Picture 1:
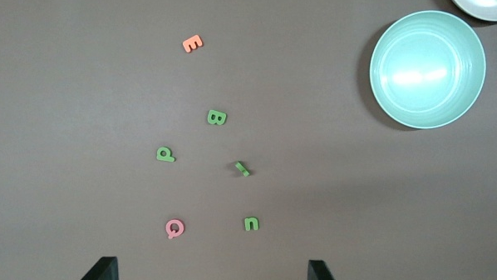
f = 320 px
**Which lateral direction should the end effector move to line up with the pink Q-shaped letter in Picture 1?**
Left

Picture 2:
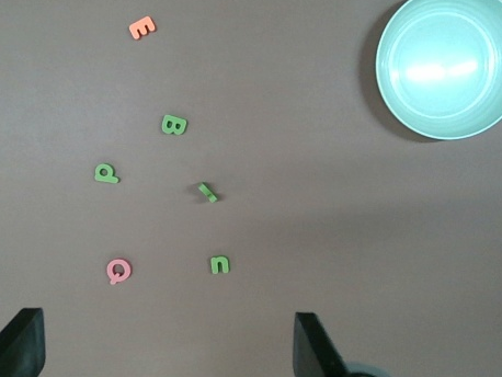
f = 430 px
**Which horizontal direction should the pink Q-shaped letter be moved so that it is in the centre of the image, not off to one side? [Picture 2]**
Right

